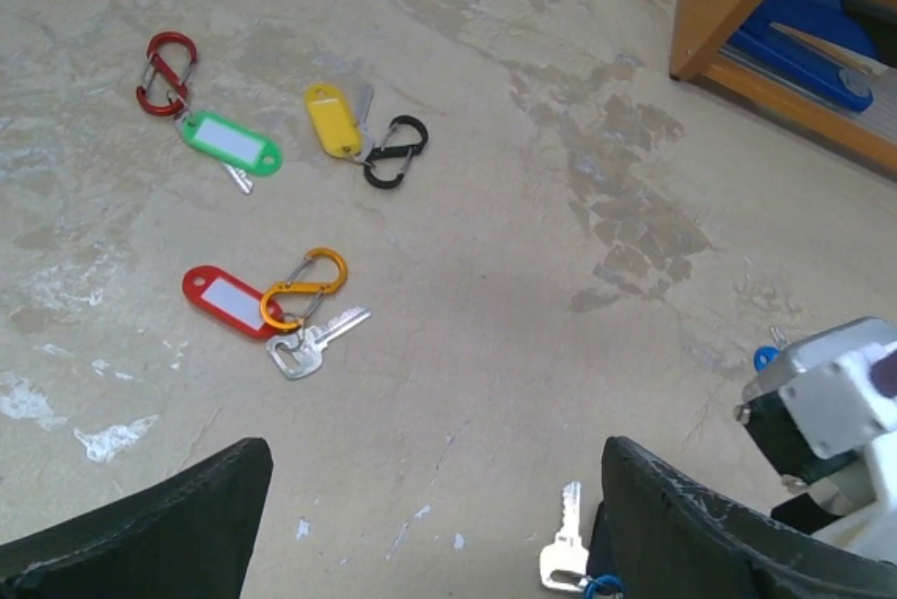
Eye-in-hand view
1. Tell me the actual length of the red tag located at 211,288.
Around 42 millimeters, longest side.
2. How far is the red tag located at 211,288 from me, looking through this camera?
Its depth is about 282 millimeters.
3. what depth is the red clip located at 154,62 at
Its depth is about 306 millimeters.
4. Can u tell how long the green tag located at 211,132 is
51 millimeters end to end.
